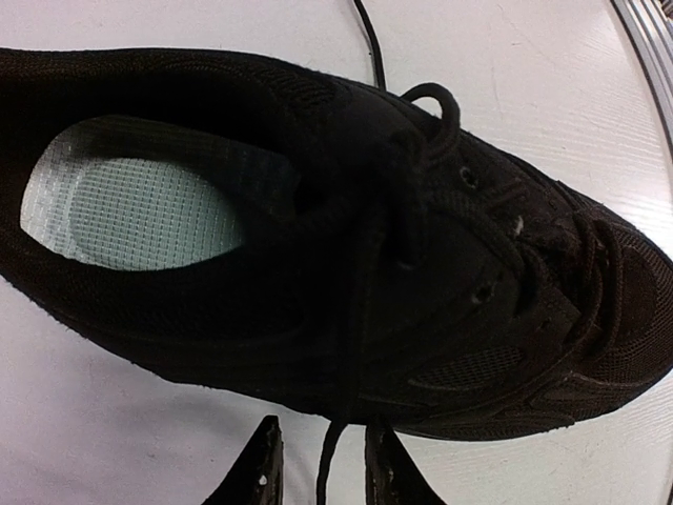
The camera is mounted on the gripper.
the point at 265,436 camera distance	7.8 centimetres
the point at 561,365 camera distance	8.0 centimetres
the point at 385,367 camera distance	6.9 centimetres
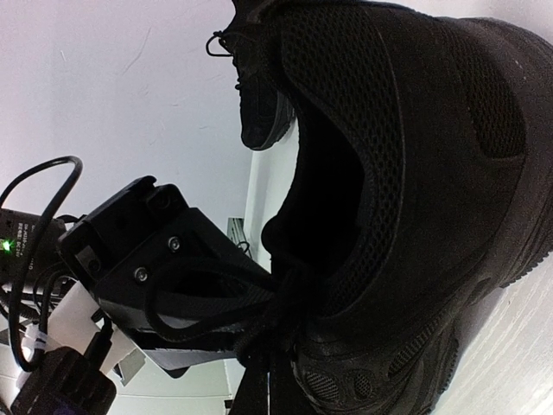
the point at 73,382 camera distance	9.5 centimetres
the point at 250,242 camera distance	64.6 centimetres
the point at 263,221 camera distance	53.8 centimetres
